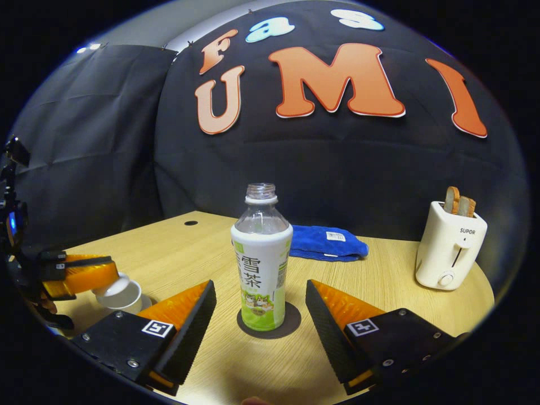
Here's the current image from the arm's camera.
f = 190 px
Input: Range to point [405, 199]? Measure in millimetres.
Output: Somewhere near 321 mm.
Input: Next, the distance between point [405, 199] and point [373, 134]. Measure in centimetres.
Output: roughly 17.4 cm
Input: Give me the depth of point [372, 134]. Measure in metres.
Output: 0.316 m.
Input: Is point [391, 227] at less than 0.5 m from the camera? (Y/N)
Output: Y
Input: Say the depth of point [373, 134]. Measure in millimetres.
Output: The camera is 315 mm from point [373, 134].
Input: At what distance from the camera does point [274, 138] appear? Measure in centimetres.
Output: Roughly 44.5 cm.
